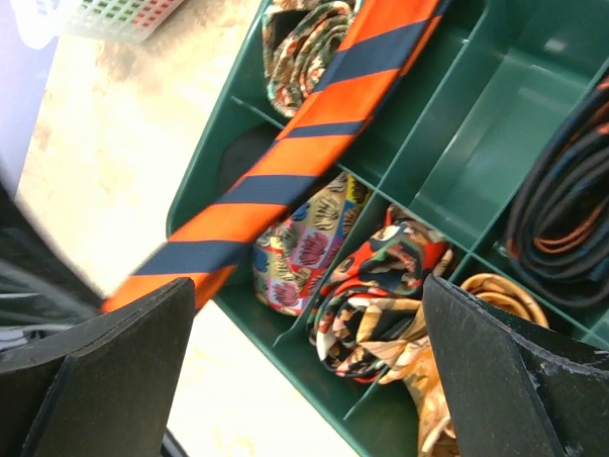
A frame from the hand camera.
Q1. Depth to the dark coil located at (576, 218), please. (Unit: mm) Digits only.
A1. 176

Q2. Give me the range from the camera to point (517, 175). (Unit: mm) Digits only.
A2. 237

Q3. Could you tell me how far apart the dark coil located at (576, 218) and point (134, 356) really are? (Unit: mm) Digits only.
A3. 186

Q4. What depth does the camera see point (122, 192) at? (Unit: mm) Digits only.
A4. 461

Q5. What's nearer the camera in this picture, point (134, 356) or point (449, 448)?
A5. point (134, 356)

